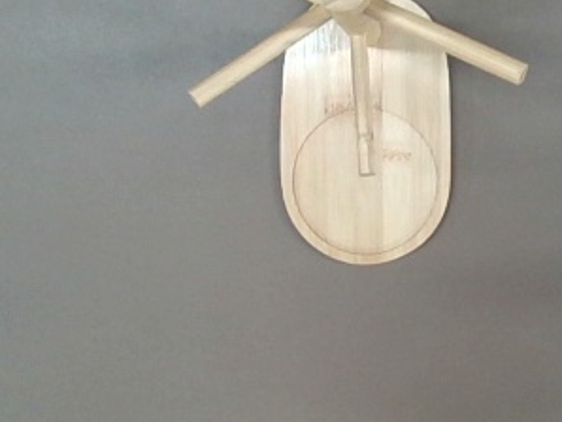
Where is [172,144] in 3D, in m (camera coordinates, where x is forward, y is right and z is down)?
(0.625, -0.088, -0.055)

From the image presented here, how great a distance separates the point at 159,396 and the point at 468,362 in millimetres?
278

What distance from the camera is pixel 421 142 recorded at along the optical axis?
1.909 feet

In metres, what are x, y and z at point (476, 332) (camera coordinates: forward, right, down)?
(0.613, 0.168, 0.105)

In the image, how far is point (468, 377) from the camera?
62.0 centimetres

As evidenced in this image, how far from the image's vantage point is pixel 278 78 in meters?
0.603

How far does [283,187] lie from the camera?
1.980 feet

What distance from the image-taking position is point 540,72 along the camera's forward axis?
570 mm

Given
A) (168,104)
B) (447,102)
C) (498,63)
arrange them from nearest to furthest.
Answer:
(498,63) < (447,102) < (168,104)

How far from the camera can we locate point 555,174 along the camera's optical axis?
581mm

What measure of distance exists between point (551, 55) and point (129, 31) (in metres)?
0.340

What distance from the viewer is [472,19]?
572mm

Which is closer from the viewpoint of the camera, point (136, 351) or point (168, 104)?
point (168, 104)

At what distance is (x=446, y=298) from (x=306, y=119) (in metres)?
0.191

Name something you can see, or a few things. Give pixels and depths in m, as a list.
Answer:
- rack [359,95]: 0.433 m

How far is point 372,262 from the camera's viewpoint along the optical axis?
23.76 inches

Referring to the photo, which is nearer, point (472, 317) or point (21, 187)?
point (472, 317)

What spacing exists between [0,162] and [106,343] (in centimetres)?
17.9
